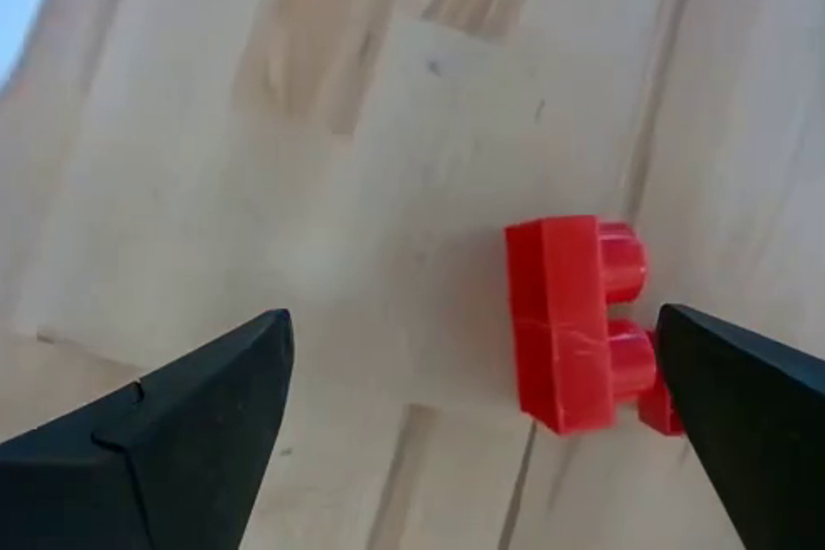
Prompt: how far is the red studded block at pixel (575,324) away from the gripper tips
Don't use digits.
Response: two inches

